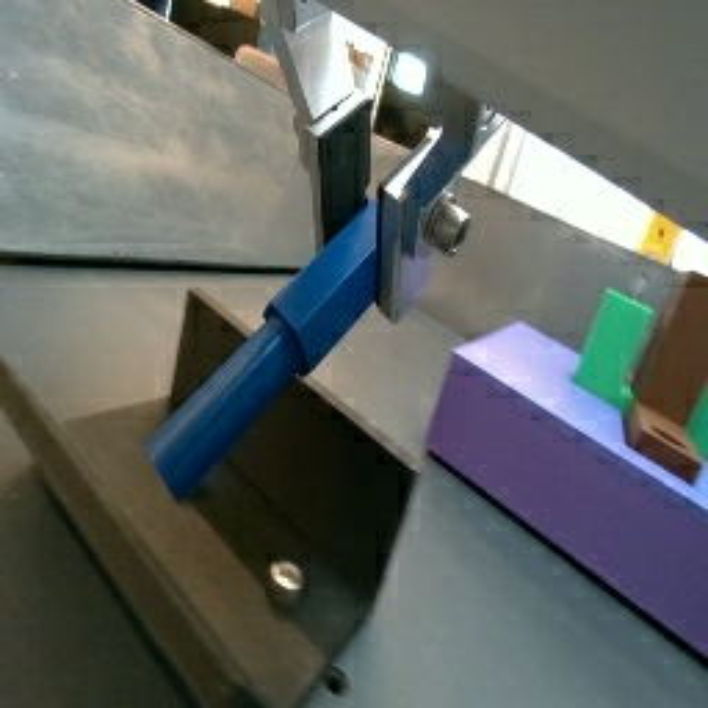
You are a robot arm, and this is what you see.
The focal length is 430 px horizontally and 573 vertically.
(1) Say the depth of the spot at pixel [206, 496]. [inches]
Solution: Around 6.4 inches
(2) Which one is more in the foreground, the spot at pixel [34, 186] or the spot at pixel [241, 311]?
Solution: The spot at pixel [34, 186]
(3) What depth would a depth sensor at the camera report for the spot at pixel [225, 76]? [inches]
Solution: Around 19.1 inches
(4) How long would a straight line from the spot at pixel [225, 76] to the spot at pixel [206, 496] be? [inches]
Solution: Around 17.1 inches
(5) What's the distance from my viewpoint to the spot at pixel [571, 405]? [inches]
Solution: Around 10.2 inches
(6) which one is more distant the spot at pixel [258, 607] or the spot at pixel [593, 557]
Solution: The spot at pixel [593, 557]
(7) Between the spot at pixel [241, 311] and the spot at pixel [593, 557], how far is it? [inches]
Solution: Around 10.6 inches
